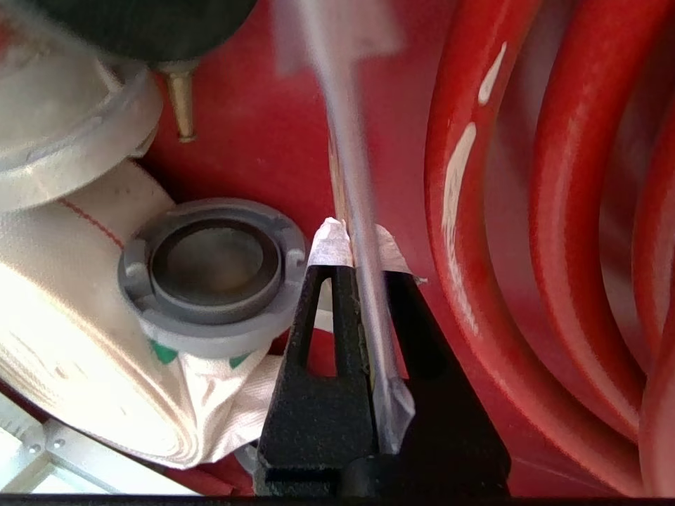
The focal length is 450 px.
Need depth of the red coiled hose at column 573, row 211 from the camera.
126 millimetres

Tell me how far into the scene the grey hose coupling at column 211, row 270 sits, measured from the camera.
259 millimetres

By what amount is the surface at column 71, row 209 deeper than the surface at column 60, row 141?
81 millimetres

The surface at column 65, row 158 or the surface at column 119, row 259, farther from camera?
the surface at column 119, row 259

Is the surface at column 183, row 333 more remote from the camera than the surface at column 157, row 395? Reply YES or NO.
NO

